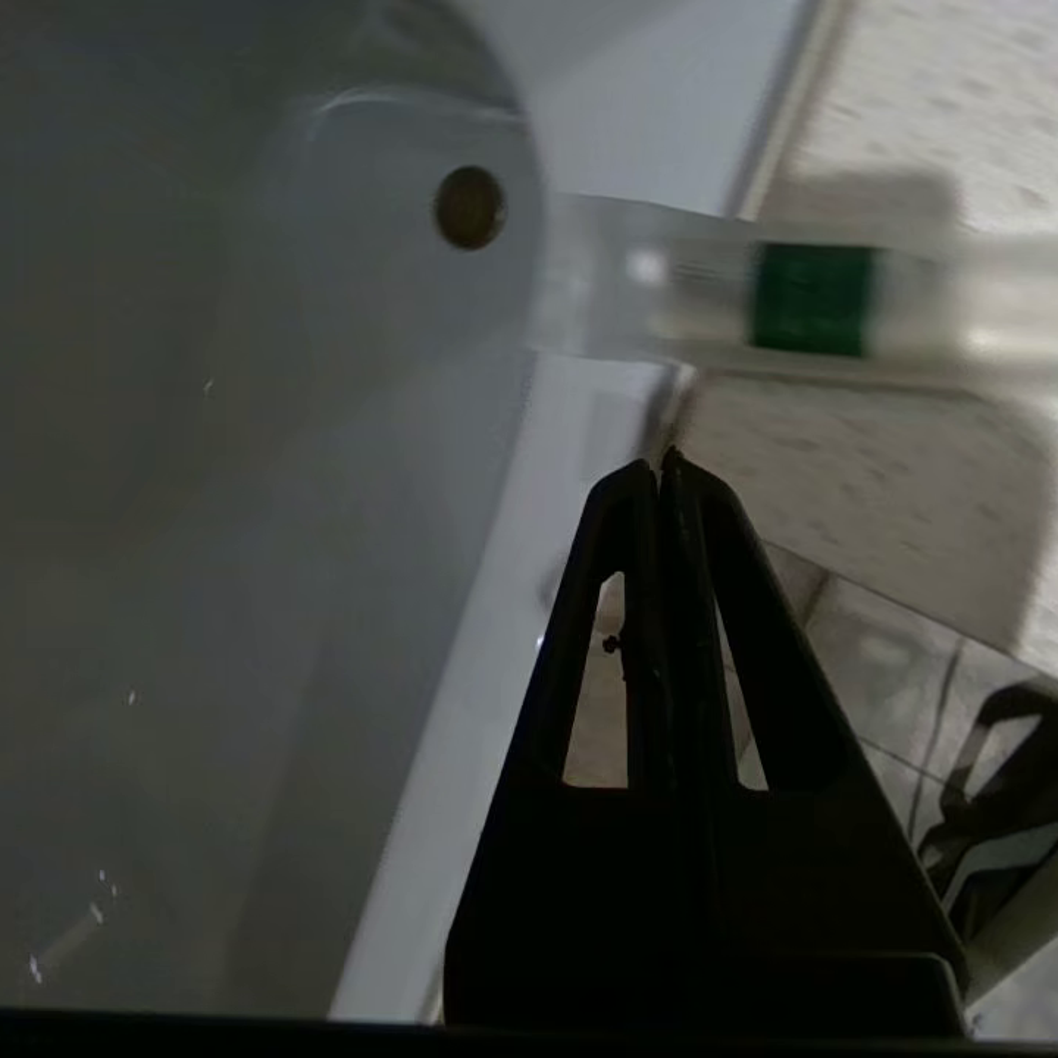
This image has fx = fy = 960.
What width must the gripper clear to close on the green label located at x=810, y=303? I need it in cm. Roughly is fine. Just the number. 3
